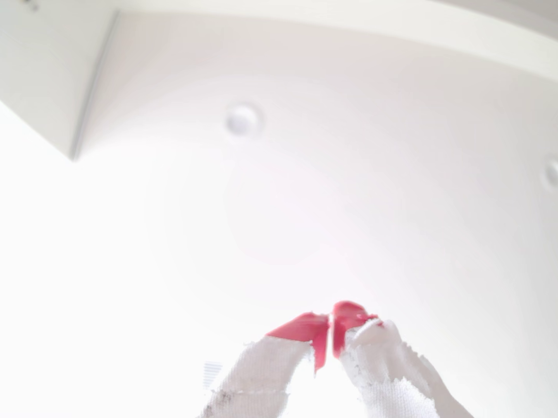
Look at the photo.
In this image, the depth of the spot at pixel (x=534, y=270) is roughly 1.151 meters.
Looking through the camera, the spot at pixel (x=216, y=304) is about 1.124 meters away.
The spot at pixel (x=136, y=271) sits 1.134 meters from the camera.
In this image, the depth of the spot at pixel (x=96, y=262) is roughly 1.137 meters.
